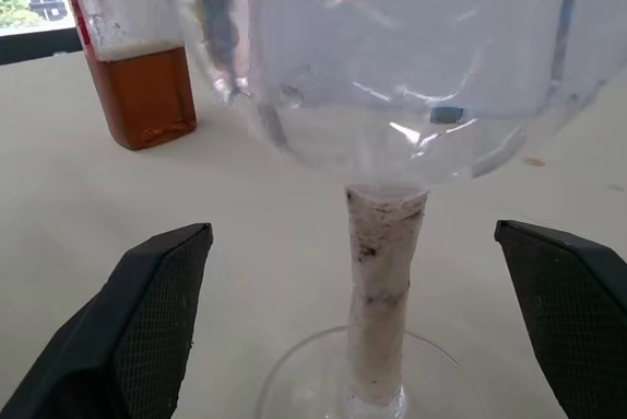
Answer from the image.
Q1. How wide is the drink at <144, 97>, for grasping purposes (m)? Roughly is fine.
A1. 0.06

